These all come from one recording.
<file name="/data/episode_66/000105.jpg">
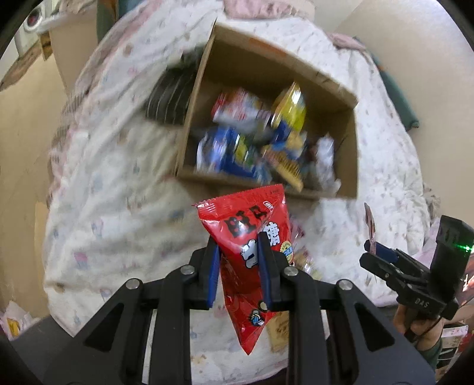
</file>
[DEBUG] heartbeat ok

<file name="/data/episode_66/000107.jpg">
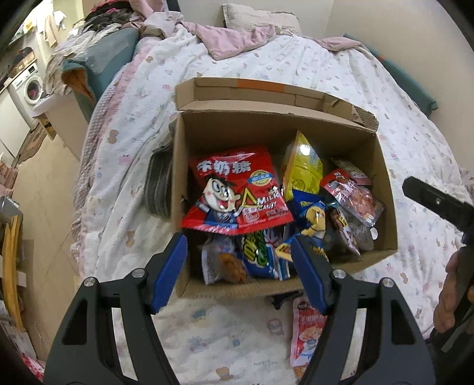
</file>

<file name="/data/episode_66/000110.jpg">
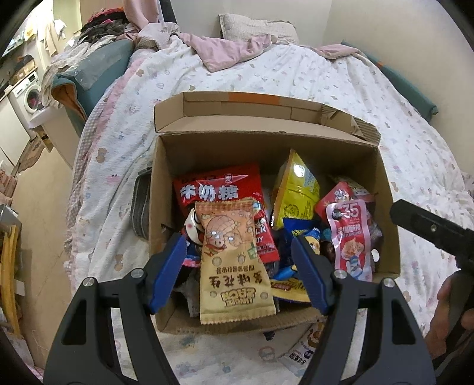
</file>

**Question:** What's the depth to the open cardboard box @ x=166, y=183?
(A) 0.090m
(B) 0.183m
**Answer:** (B) 0.183m

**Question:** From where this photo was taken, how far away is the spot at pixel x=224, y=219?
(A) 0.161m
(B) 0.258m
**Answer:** (A) 0.161m

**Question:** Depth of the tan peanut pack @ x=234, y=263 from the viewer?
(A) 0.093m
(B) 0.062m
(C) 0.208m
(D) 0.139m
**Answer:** (D) 0.139m

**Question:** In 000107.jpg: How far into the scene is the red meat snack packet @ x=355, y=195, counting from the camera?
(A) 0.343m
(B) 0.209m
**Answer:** (B) 0.209m

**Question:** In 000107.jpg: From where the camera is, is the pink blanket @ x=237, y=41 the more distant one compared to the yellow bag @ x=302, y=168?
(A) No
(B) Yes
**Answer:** (B) Yes

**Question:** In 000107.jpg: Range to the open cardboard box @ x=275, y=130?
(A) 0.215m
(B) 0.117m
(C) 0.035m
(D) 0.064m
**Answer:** (A) 0.215m

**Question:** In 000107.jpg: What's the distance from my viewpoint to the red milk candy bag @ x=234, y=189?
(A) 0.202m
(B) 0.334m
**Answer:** (A) 0.202m

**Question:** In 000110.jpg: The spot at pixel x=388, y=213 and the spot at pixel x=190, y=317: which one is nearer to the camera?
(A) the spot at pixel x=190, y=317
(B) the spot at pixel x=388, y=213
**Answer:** (A) the spot at pixel x=190, y=317

